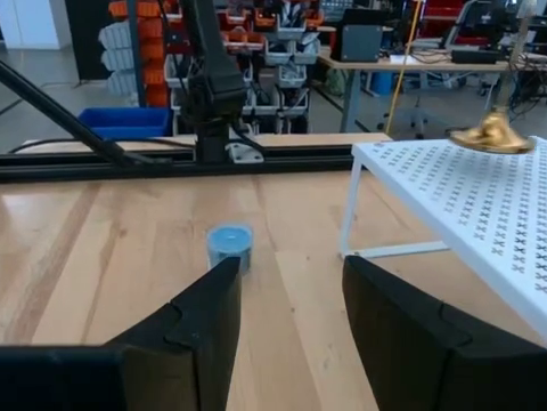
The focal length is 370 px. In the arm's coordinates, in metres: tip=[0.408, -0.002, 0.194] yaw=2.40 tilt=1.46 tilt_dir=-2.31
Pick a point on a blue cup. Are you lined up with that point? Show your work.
Blue cup: pixel (229, 242)
Spot straight below the gripper: below the image
Offset right in the image: about -0.038 m
Offset up in the image: about 0.240 m
Image right, in the arm's axes = (cos(yaw), sin(yaw)) = (cos(2.40), sin(2.40)) = (-0.737, 0.675)
Image up, in the arm's axes = (-sin(yaw), cos(yaw)) = (-0.675, -0.737)
Move = offset right * image right + offset up * image up = -0.038 * (-0.737, 0.675) + 0.240 * (-0.675, -0.737) = (-0.134, -0.203) m
Goal = tip + move = (0.408, -0.002) + (-0.134, -0.203) = (0.274, -0.205) m
Length of the move = sqrt((-0.134)^2 + (-0.203)^2) = 0.243 m
Lined up (within 0.02 m)? 0.243 >= 0.02, so no
